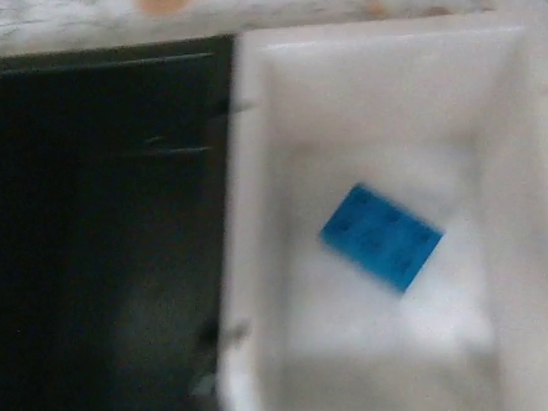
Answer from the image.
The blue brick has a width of 0.047 meters.
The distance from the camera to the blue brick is 0.225 meters.
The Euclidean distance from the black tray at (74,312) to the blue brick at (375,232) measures 0.162 meters.
